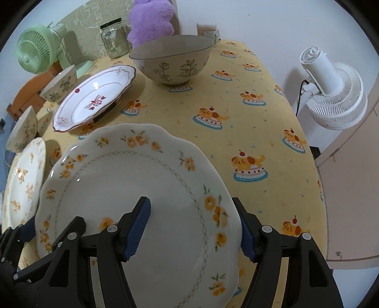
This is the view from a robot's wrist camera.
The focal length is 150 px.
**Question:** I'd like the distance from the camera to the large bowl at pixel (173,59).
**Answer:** about 5.5 in

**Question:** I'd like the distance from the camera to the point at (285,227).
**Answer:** about 4.2 in

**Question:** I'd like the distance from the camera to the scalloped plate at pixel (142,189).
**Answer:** about 5.0 in

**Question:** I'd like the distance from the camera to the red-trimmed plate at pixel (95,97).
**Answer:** about 8.8 in

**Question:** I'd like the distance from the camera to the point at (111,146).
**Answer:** about 5.4 in

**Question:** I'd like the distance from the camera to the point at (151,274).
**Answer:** about 3.6 in

